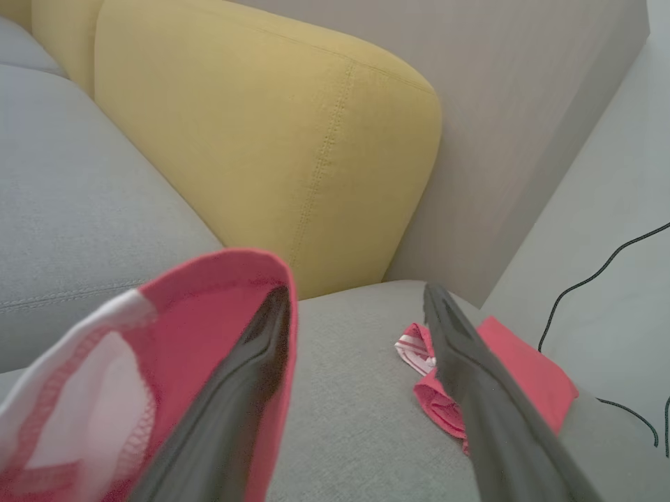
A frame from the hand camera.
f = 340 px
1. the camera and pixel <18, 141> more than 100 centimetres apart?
No.
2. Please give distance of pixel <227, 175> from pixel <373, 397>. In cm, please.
About 44.4 centimetres.
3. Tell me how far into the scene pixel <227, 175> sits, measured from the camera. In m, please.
About 0.594 metres.
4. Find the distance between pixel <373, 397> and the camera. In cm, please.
About 31.1 centimetres.
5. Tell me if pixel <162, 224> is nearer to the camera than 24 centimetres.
No.
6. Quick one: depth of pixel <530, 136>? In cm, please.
About 54.1 centimetres.
